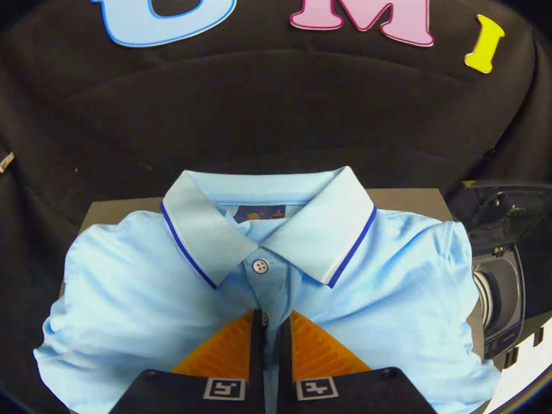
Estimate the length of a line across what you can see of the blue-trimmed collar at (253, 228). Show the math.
Actual span ≈ 14.1 cm
Edges: (171, 231), (369, 226)
Span in pixels = √((369 − 171)² + (231 − 226)²) = 198 px
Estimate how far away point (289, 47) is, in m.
0.395
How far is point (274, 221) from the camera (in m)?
0.175
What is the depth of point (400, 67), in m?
0.428
